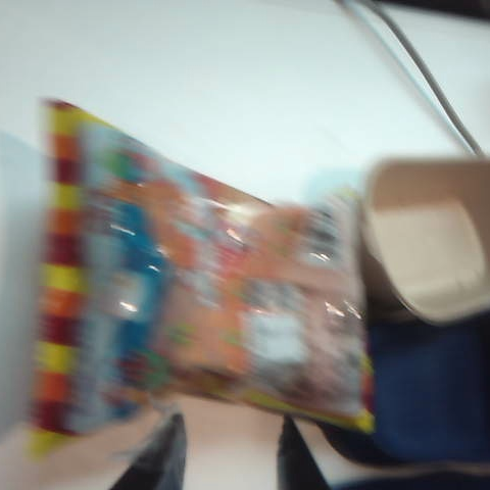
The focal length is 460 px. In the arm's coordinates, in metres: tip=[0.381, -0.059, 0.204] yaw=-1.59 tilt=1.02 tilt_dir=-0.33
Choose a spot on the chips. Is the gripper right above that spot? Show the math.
Chips: at (202, 297)
Where the gripper would land: (104, 449)
Error right in the picture: about 0.017 m
Error up in the picture: about 0.056 m
Picture right, in the arm's axes = (cos(yaw), sin(yaw)) = (cos(-1.59), sin(-1.59)) = (-0.019, -1.000)
Picture up, in the arm's axes = (-sin(yaw), cos(yaw)) = (1.000, -0.019)
Move = error right * picture right + error up * picture up = 0.017 * (-0.019, -1.000) + 0.056 * (1.000, -0.019) = (0.056, -0.018) m
Target = tip + move = (0.381, -0.059) + (0.056, -0.018) = (0.437, -0.077) m
Length of the move = sqrt(0.056^2 + (-0.018)^2) = 0.059 m
Lined up (within 0.02 m)? 0.059 >= 0.02, so no
